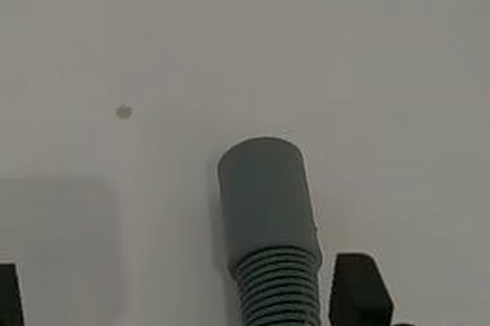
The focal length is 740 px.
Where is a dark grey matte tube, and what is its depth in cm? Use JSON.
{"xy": [263, 176], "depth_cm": 20.5}
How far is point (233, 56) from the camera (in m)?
0.264
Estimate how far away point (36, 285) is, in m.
0.217
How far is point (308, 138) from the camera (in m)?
0.247
